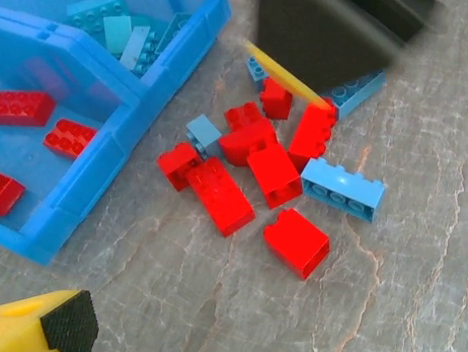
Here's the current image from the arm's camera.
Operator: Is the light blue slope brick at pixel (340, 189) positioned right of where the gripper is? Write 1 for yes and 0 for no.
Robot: 1
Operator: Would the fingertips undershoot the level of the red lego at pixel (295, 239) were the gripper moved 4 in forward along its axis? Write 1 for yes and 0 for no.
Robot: 1
